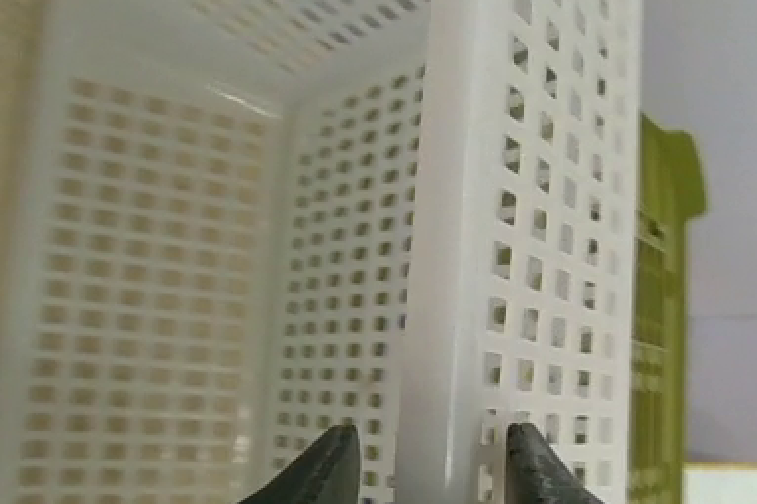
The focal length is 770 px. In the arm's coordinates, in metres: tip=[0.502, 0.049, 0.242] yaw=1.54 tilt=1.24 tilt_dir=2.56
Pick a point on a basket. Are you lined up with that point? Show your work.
Basket: pixel (329, 190)
Spot straight below the gripper: (429, 440)
Offset right in the picture ~ 0.105 m, after correcting for the viewing angle (in raw pixels, the point is left of the landing spot)
Offset up in the picture ~ 0.091 m
Picture right, in the arm's axes = (cos(yaw), sin(yaw)) = (cos(1.54), sin(1.54)) = (0.031, 1.000)
Picture up, in the arm's axes = (-sin(yaw), cos(yaw)) = (-1.000, 0.031)
Move = offset right * picture right + offset up * picture up = 0.105 * (0.031, 1.000) + 0.091 * (-1.000, 0.031) = (-0.088, 0.108) m
Target = tip + move = (0.502, 0.049) + (-0.088, 0.108) = (0.414, 0.157) m
Length of the move = sqrt((-0.088)**2 + 0.108**2) = 0.139 m
Lined up (within 0.02 m)? 0.139 >= 0.02, so no
